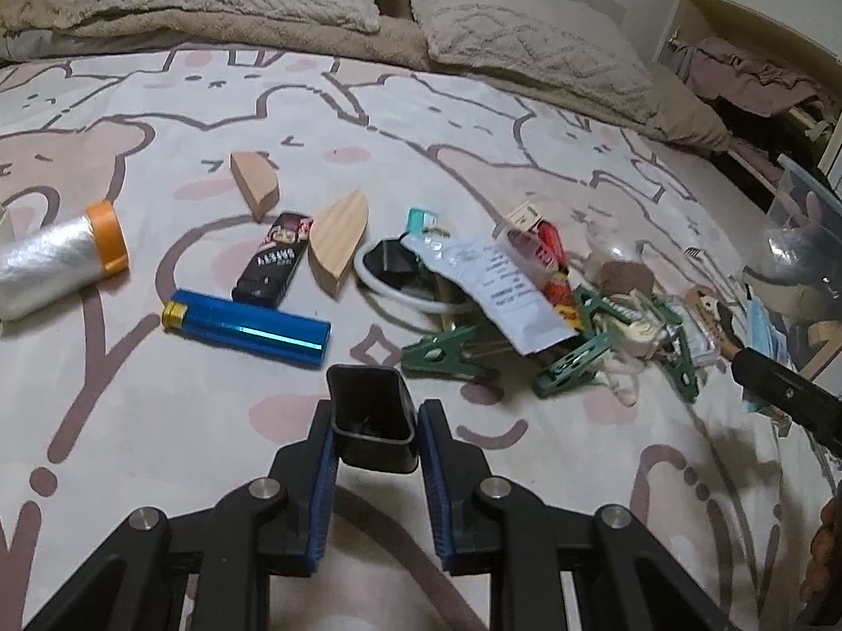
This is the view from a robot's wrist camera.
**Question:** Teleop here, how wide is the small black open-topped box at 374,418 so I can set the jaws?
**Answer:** 0.9 inches

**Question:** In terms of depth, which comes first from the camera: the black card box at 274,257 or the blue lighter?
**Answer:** The blue lighter

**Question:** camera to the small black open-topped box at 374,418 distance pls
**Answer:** 4.5 inches

